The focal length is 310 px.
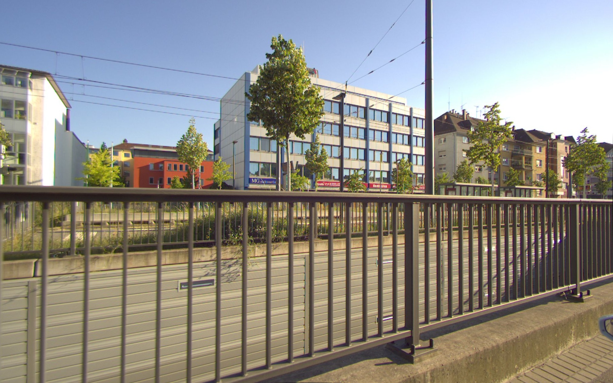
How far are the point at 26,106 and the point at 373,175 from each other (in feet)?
147

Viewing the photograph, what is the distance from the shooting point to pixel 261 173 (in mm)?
43131

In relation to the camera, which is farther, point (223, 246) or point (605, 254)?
point (223, 246)

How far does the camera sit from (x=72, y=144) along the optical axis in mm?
44138

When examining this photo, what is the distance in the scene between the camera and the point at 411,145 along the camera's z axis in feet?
188

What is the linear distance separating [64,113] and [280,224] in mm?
49952

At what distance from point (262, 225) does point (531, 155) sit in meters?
86.3

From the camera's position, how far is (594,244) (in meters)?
3.70

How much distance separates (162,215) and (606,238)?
55.6ft

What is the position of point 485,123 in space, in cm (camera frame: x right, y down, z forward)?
(783, -298, 1395)

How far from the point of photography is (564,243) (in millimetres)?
3382

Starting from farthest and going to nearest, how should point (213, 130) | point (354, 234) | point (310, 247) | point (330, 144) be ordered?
point (213, 130) → point (330, 144) → point (354, 234) → point (310, 247)

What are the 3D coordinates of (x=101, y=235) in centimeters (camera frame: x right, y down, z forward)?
(-517, 99, 783)

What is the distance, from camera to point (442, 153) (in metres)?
69.0

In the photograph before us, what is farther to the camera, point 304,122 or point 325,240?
point 304,122

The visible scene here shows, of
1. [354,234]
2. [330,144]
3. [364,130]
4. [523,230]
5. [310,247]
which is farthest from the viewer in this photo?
[364,130]

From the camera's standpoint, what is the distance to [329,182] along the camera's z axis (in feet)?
158

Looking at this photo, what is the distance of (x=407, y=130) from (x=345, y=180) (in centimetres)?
1684

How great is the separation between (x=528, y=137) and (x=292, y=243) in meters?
85.3

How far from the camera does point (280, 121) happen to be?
8.60 metres

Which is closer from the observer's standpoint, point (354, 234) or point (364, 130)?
point (354, 234)

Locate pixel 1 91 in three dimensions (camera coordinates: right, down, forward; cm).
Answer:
(-2843, -908, 2908)

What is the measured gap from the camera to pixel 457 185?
33.8m
